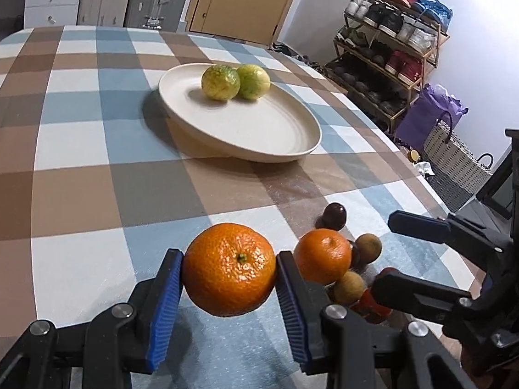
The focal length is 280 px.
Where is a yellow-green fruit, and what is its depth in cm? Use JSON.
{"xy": [219, 81], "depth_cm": 31.4}
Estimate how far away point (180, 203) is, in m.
0.216
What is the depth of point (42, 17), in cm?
116.5
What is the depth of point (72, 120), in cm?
24.3
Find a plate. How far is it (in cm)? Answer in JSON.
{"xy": [273, 129], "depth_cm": 34.1}
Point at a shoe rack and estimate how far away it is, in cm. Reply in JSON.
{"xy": [431, 56], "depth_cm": 122.8}
